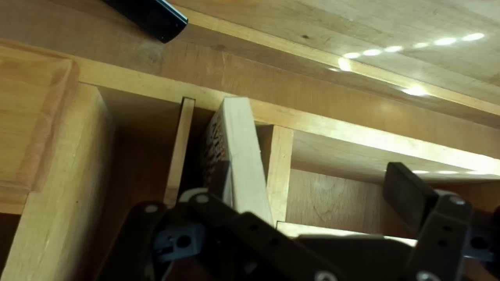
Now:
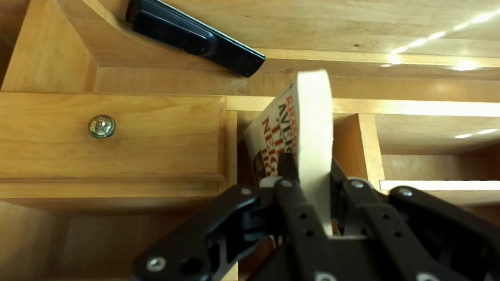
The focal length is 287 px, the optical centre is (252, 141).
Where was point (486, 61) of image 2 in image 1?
[436, 90]
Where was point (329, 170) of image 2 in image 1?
moved
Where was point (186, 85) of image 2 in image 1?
[76, 33]
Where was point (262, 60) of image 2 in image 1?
[183, 24]
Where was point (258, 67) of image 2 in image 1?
[177, 32]
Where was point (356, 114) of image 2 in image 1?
[271, 126]
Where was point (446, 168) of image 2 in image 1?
[369, 197]
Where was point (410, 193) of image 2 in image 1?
on the gripper
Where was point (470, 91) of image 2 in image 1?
[412, 118]
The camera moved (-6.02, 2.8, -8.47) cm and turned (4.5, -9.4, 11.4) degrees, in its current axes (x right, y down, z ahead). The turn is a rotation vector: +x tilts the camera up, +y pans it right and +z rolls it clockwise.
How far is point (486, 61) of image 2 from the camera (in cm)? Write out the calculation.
Match in image 1: (436, 90)
Lens distortion: small
With the camera's turn undone = (436, 90) rotated by (-4.5, 9.4, -11.4) degrees = (493, 64)
Parallax in x = 493 - 486 = 7 px, too small to triangulate
Depth by eye: about 48.0 cm
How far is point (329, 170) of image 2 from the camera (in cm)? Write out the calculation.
Match in image 1: it moved, so can't triangulate
Depth by eye: about 14.5 cm
